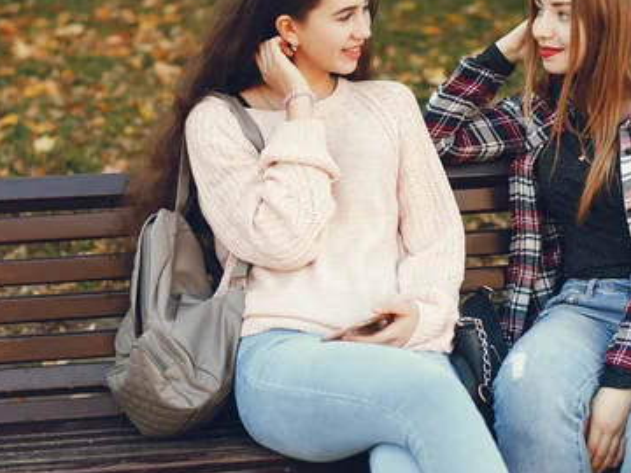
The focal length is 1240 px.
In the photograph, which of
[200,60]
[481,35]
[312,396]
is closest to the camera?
[312,396]

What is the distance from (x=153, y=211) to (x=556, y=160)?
111 centimetres

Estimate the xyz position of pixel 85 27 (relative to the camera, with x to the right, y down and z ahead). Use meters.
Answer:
(-1.35, -1.22, 7.28)

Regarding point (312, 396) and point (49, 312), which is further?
point (49, 312)

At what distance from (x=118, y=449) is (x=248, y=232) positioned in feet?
2.07

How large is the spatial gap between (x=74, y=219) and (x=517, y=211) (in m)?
1.25

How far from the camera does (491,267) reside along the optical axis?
3714 millimetres

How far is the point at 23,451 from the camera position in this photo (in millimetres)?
3138

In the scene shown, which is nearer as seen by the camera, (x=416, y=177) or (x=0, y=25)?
(x=416, y=177)

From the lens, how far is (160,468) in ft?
9.60

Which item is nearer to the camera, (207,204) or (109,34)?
(207,204)

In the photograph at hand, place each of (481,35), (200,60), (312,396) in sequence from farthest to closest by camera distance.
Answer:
1. (481,35)
2. (200,60)
3. (312,396)

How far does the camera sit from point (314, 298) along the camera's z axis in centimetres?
316

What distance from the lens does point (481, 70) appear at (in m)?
3.52

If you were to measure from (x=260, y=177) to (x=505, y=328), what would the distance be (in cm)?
85

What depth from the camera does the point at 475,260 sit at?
503cm

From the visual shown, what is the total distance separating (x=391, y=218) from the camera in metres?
3.33

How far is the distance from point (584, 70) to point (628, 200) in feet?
1.23

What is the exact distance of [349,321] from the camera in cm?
317

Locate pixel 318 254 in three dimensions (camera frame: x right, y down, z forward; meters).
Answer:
(0.01, 0.05, 3.19)

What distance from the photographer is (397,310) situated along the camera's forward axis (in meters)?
3.10

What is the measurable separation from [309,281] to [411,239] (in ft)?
1.11

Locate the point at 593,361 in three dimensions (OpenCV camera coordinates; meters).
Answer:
(0.69, 0.31, 3.07)
